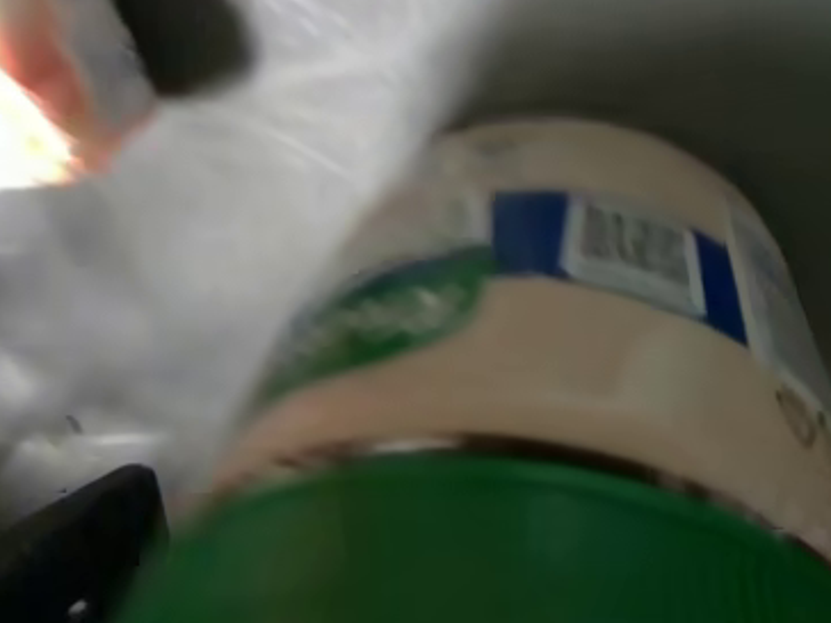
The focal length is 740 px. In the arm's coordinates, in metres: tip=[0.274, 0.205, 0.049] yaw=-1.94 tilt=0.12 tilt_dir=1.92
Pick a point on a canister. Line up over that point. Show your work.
Canister: at (574, 350)
Where the gripper would land: (522, 353)
Offset right in the image ≈ 0.008 m
Offset up in the image ≈ 0.040 m
Image right, in the arm's axes = (cos(yaw), sin(yaw)) = (cos(-1.94), sin(-1.94)) = (-0.361, -0.933)
Image up, in the arm's axes = (-sin(yaw), cos(yaw)) = (0.933, -0.361)
Move = offset right * image right + offset up * image up = 0.008 * (-0.361, -0.933) + 0.040 * (0.933, -0.361) = (0.034, -0.022) m
New position = tip + move = (0.274, 0.205) + (0.034, -0.022) = (0.308, 0.183) m
Length of the move = sqrt(0.034^2 + (-0.022)^2) = 0.040 m
Lined up before moving (within 0.02 m)? 0.040 >= 0.02, so no
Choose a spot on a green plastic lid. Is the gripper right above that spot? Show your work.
Green plastic lid: at (528, 567)
Where the gripper would land: (522, 353)
Offset right in the image ≈ 0.006 m
Offset up in the image ≈ 0.035 m (measured parallel to the ground, though from here the point appears below the landing spot)
Image right, in the arm's axes = (cos(yaw), sin(yaw)) = (cos(-1.94), sin(-1.94)) = (-0.361, -0.933)
Image up, in the arm's axes = (-sin(yaw), cos(yaw)) = (0.933, -0.361)
Move = offset right * image right + offset up * image up = 0.006 * (-0.361, -0.933) + 0.035 * (0.933, -0.361) = (0.030, -0.018) m
New position = tip + move = (0.274, 0.205) + (0.030, -0.018) = (0.304, 0.187) m
Length of the move = sqrt(0.030^2 + (-0.018)^2) = 0.035 m
Lined up (within 0.02 m)? 0.035 >= 0.02, so no
